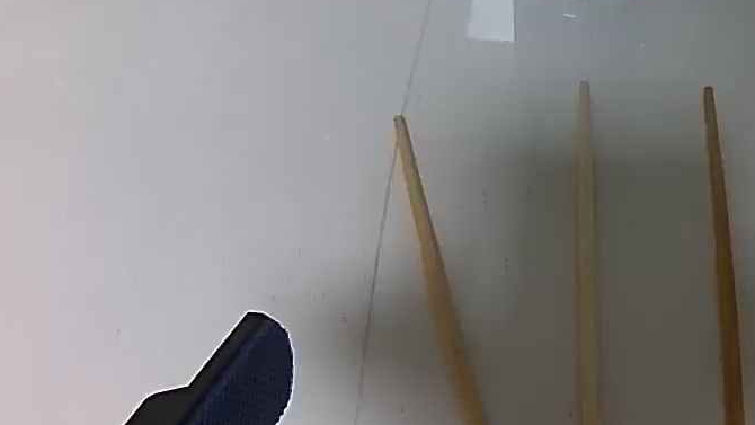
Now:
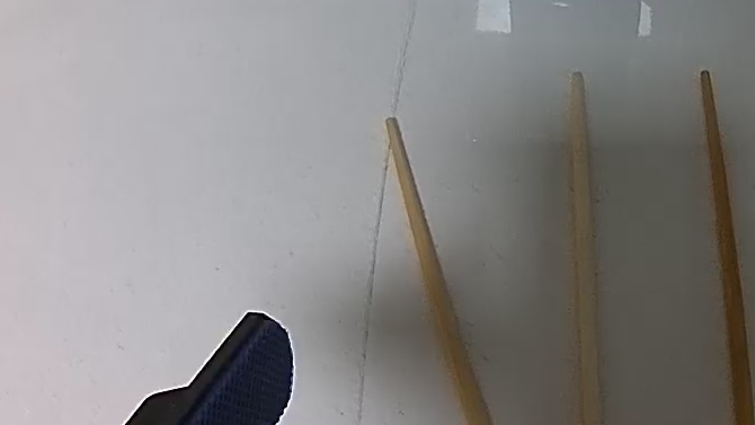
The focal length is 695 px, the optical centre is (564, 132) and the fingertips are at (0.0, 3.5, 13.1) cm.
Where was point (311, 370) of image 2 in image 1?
[310, 371]
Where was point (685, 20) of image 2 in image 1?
[690, 38]
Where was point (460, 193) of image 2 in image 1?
[465, 197]
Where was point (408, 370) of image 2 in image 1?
[406, 371]
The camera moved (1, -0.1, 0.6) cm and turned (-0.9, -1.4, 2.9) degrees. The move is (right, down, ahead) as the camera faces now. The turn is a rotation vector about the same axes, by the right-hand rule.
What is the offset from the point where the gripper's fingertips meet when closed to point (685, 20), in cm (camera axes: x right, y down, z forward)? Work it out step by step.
Same point in image 1: (690, 38)
Lens distortion: small
With the camera's turn undone = (690, 38) rotated by (0.9, 1.4, -2.9) degrees = (703, 20)
Parallax in x = 703 - 685 = 18 px
Pixels from centre = 703 - 564 = 139 px
Depth = (focal length · move right - pixels from centre · move ahead) / parallax = (695 · 1 - 139 · 0.6) / 18 = (695 - 83.4) / 18 = 611.6 / 18 = 34.0 cm
Right of the camera ≈ 6.1 cm
Down from the camera ≈ -5.5 cm
Offset = (right, down, depth) - fingertips = (6.1, -5.5, 34.0) - (0.0, 3.5, 13.1) = (6.1, -9.0, 20.9) cm
Is that point where the fingertips would close? no
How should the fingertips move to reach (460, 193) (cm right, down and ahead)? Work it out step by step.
Same point in image 1: (465, 197)
Lens distortion: small
With the camera's turn undone = (465, 197) rotated by (0.9, 1.4, -2.9) degrees = (486, 190)
Parallax in x = 486 - 460 = 26 px
Pixels from centre = 486 - 564 = -78 px
Depth = (focal length · move right - pixels from centre · move ahead) / parallax = (695 · 1 - (-78) · 0.6) / 26 = (695 - (-46.8)) / 26 = 741.8 / 26 = 28.5 cm
Right of the camera = (x - centre x) · depth / focal length = (460 - 564) · 28.5 / 695 = -4.3 cm
Down from the camera = (y - centre y) · depth / focal length = (193 - 132) · 28.5 / 695 = 2.5 cm
Offset = (right, down, depth) - fingertips = (-4.3, 2.5, 28.5) - (0.0, 3.5, 13.1) = (-4.3, -1.0, 15.4) cm
Is that point where the fingertips would close? no
